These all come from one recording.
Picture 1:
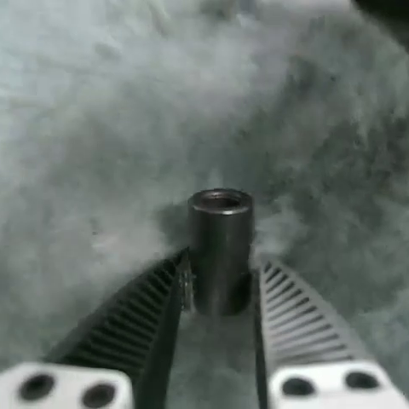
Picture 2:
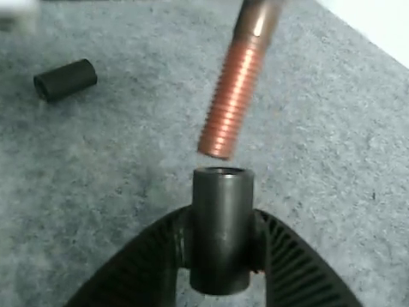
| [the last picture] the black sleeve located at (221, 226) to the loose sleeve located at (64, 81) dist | 17 cm |
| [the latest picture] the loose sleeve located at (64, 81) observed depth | 23 cm |
